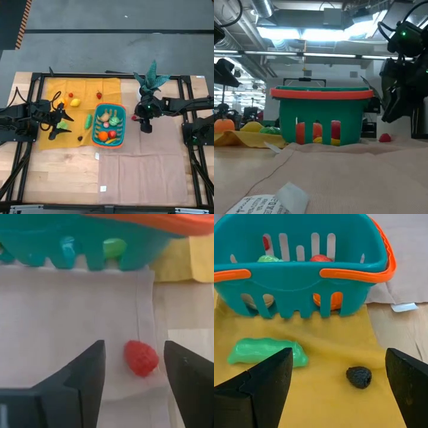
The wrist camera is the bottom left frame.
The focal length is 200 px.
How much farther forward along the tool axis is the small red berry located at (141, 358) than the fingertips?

2.7 cm

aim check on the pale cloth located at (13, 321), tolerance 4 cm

no

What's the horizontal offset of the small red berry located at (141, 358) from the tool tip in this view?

right: 1.0 cm

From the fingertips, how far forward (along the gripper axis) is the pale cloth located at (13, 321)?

5.0 cm

